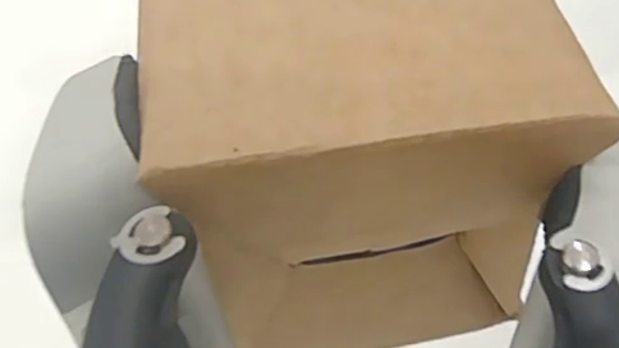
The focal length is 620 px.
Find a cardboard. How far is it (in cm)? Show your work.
Location: (371, 96)
Edge pixels: (142, 121), (617, 111)
Size in pixels = √((617 - 142)² + (121 - 111)²) = 475 px
Actual size ≈ 8.3 cm
Distance from the camera = focal length · actual size / size in pixels = 620 · 8.3 / 475 = 10.8 cm
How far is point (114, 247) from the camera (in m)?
0.091
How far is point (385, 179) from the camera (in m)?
0.110
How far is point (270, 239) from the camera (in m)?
0.116
